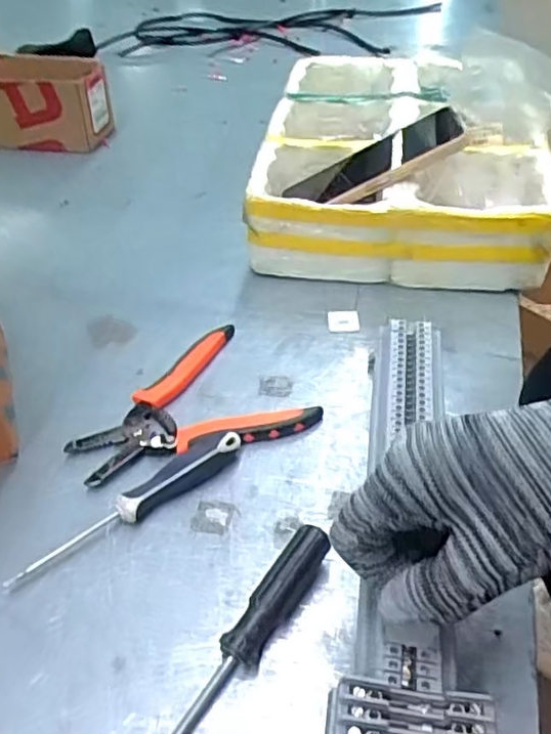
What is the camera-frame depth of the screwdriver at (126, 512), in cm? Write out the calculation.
Edge pixels: (4, 584), (240, 438)
True size across the line of sight ~ 16.9 cm
Size in pixels = sqrt((240 - 4)**2 + (584 - 438)**2) = 278 px
Focal length ~ 630 px
Depth = focal length * true size / size in pixels = 630 * 16.9 / 278 = 38.3 cm
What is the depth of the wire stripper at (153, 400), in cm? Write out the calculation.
Edge pixels: (85, 479), (323, 415)
True size across the line of sight ~ 17.3 cm
Size in pixels = sqrt((323 - 85)**2 + (479 - 415)**2) = 246 px
Depth = focal length * true size / size in pixels = 630 * 17.3 / 246 = 44.3 cm
